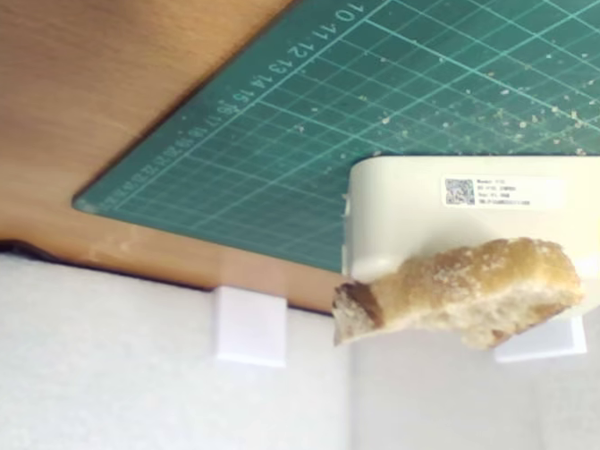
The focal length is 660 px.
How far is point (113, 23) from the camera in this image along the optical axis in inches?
9.88

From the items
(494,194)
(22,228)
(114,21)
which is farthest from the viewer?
(22,228)

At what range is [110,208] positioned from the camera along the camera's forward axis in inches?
16.71

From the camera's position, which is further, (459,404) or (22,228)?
(459,404)

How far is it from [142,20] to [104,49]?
2.9cm

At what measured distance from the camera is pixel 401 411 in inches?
25.04

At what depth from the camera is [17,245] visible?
1.644ft

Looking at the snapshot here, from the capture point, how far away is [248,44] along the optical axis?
0.261 metres

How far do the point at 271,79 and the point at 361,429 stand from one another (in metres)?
0.473

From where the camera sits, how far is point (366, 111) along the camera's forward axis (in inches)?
12.04

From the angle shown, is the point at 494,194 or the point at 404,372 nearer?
the point at 494,194

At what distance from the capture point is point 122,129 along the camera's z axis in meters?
0.330

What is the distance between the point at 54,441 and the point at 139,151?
27.2cm

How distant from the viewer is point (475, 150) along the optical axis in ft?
1.115

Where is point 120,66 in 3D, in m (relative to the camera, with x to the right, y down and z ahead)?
(-0.078, -0.069, 0.278)

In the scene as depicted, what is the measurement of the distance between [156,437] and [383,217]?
1.057 feet

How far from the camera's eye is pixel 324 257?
51.0 cm

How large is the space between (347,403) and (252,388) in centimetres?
11.4

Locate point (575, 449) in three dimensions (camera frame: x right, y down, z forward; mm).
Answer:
(194, 159, 498)

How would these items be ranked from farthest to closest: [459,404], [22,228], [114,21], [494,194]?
[459,404] → [22,228] → [494,194] → [114,21]

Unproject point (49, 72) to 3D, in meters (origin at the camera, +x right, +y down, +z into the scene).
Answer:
(-0.111, -0.068, 0.284)

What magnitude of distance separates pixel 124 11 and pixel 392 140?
0.147m

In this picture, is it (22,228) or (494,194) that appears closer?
(494,194)
